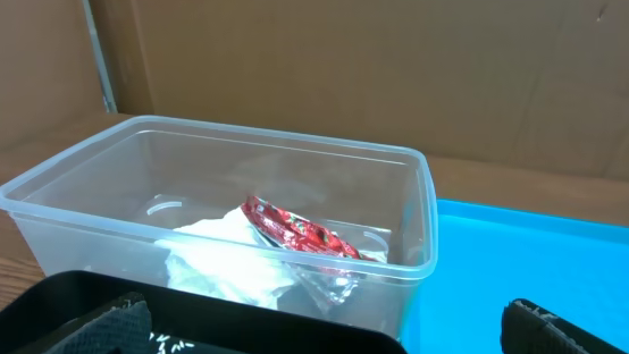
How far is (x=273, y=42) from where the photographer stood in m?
0.58

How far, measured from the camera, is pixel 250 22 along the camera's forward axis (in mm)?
570

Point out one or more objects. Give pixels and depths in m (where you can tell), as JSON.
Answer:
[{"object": "black bin", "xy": [248, 318], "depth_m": 0.252}, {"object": "clear bin", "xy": [77, 224]}]

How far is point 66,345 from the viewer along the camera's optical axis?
0.07m

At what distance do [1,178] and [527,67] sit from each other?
2.319 feet

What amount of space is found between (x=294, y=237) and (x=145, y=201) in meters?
0.21

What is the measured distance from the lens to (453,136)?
577 mm

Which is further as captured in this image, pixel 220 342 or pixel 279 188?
pixel 279 188

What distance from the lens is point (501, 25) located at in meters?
0.49

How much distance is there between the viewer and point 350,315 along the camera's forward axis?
249 mm

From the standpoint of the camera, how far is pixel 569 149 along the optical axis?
54.2cm

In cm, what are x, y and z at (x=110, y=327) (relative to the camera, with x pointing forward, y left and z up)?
(7.9, 4.4, -3.2)

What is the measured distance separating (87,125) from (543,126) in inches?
28.87

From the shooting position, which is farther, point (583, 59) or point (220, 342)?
point (583, 59)

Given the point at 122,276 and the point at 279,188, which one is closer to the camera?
the point at 122,276

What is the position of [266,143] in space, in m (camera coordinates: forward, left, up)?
(0.404, 0.052, 0.036)

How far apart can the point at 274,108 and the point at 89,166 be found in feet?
1.09

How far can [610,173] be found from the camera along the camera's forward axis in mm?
544
